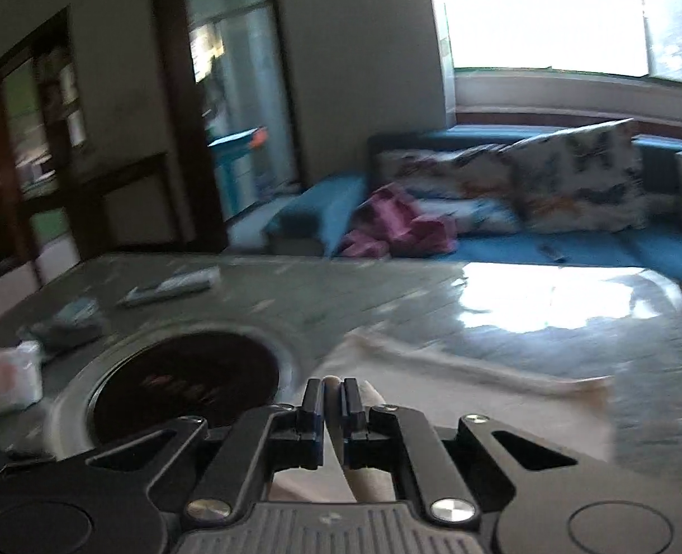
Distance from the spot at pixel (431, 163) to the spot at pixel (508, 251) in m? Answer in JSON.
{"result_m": 0.58}
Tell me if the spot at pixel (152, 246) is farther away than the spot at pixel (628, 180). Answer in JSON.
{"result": true}
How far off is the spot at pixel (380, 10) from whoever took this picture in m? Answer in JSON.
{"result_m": 1.76}
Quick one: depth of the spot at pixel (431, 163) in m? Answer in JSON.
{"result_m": 1.82}
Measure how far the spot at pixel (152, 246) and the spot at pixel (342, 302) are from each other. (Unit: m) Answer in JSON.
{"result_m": 2.48}
